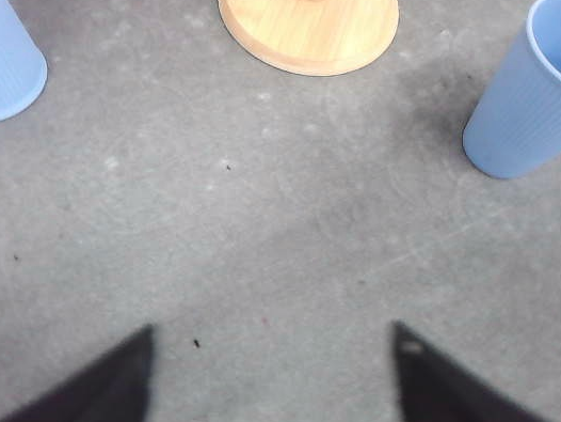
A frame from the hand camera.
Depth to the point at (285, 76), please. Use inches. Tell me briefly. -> About 15.2 in.
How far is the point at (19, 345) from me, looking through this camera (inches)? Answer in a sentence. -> It's 10.8 in away.
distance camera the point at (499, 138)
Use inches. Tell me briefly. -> Somewhere near 13.0 in.
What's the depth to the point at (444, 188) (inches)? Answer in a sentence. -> Its depth is about 14.0 in.
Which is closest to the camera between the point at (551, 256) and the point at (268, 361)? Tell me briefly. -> Going with the point at (268, 361).
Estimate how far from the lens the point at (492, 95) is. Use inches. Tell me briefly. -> Looks like 12.9 in.
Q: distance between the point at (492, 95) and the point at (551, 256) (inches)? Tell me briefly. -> Straight line: 4.7 in.
